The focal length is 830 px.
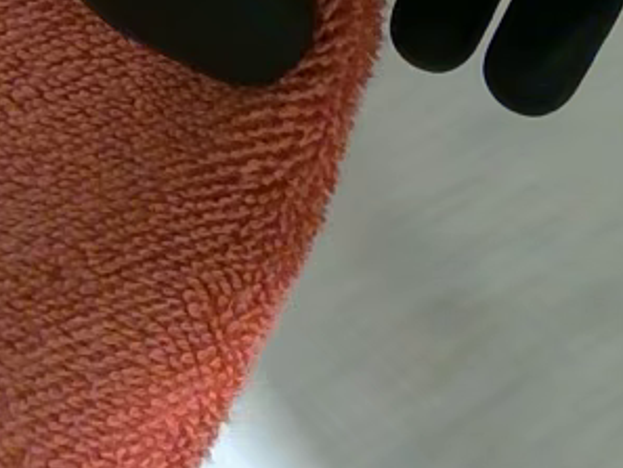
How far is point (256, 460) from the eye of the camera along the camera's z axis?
24.13 inches

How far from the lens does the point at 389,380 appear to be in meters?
0.584

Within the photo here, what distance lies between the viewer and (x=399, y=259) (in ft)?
1.845

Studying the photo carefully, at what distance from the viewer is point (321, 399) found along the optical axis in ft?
1.963

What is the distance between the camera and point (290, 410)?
605 millimetres

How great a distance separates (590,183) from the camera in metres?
0.510

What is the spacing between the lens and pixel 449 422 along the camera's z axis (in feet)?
1.900

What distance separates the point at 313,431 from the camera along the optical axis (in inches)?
23.80

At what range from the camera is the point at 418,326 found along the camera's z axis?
0.569 m
